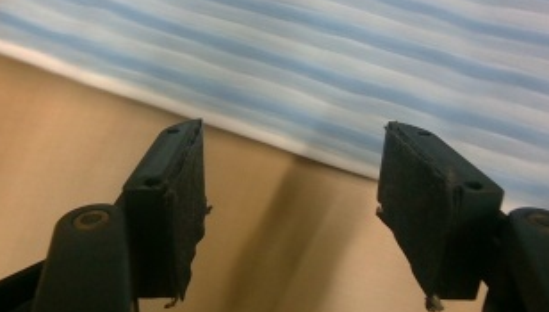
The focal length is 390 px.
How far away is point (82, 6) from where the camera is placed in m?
0.163

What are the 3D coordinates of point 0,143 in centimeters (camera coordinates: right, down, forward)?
(-11.6, -0.5, 15.7)

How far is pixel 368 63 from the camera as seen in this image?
158 millimetres

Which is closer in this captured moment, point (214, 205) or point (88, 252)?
point (88, 252)

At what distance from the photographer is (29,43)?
16.1 centimetres

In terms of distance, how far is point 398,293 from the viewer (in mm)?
151

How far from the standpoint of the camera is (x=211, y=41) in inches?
6.38

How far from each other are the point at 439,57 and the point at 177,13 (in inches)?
4.37

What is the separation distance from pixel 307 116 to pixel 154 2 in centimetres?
8.4

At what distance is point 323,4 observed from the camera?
16.0 centimetres

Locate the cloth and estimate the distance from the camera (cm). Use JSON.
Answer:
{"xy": [327, 24], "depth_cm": 15.9}

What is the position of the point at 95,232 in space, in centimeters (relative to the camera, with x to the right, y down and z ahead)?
(-3.1, 1.3, 6.6)

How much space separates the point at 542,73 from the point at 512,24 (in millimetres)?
23

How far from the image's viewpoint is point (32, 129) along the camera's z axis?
0.158m

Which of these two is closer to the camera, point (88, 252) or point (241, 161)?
point (88, 252)

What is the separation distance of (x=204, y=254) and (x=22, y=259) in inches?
2.93

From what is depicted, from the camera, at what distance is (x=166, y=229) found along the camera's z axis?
74 mm
